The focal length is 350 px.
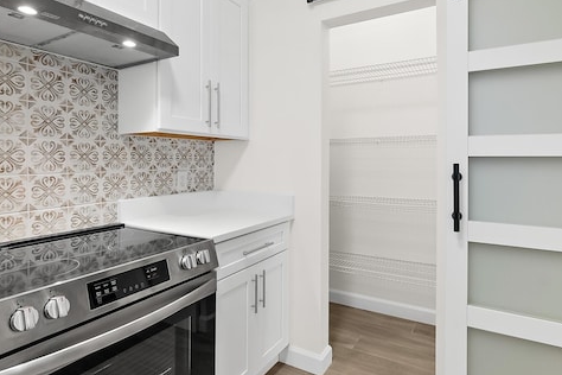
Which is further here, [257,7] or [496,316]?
[257,7]

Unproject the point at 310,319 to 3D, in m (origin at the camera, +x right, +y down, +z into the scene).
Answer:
(0.18, 0.81, 2.21)

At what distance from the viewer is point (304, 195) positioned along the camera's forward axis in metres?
2.18

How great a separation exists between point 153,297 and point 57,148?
0.87 metres

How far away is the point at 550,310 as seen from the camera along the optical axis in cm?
156

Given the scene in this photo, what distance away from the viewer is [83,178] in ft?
5.81

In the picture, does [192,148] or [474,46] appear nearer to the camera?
[474,46]

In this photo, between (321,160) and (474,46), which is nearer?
(474,46)

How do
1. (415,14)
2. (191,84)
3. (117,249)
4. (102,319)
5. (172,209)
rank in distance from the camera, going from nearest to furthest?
(102,319)
(117,249)
(191,84)
(172,209)
(415,14)

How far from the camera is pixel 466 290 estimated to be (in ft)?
5.59

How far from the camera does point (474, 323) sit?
1703 mm

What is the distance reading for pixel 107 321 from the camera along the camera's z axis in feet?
3.86

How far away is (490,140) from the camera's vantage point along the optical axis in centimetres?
160

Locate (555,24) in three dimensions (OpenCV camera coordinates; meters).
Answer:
(1.22, -0.73, 1.46)

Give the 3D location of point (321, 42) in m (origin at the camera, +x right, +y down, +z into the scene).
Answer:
(0.25, -0.88, 2.05)

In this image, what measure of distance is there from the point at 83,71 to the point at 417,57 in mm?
2313

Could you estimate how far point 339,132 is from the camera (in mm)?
3082

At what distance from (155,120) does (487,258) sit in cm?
176

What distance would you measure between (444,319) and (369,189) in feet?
4.40

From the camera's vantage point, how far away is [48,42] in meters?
1.47

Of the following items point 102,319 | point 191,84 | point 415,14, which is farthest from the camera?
point 415,14

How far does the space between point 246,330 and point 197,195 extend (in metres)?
0.95

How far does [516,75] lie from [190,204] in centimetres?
198
